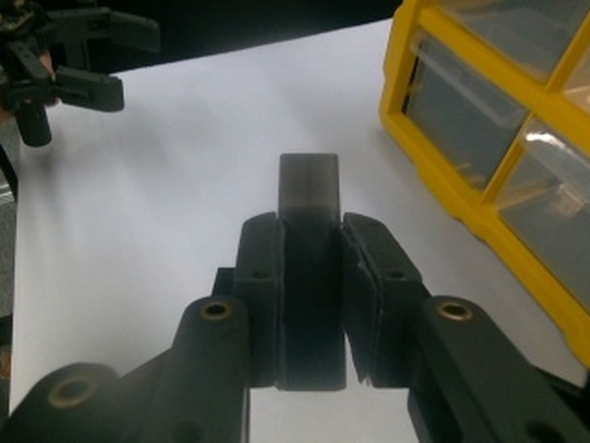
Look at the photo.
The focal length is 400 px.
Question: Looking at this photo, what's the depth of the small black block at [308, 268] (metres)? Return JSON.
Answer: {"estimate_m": 0.101}

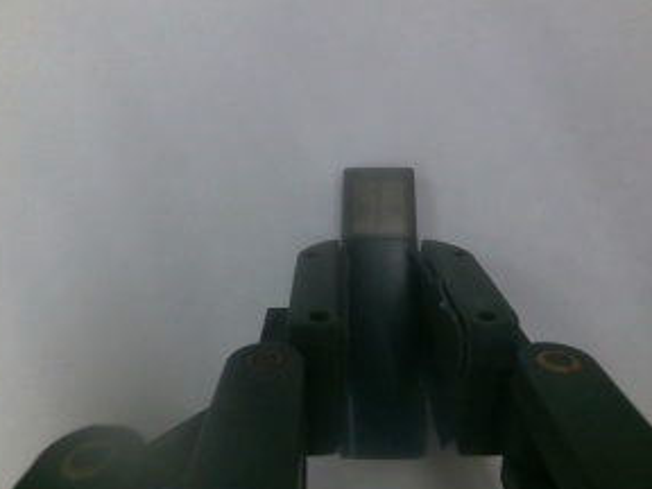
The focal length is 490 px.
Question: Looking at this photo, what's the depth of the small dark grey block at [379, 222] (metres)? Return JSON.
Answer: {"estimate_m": 0.092}

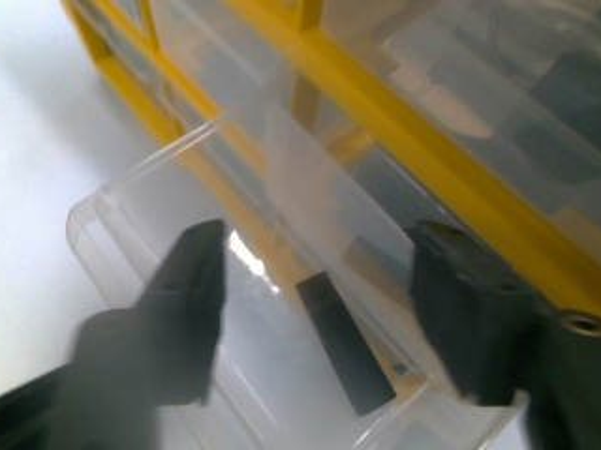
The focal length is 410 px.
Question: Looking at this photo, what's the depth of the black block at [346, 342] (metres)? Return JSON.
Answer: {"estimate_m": 0.175}

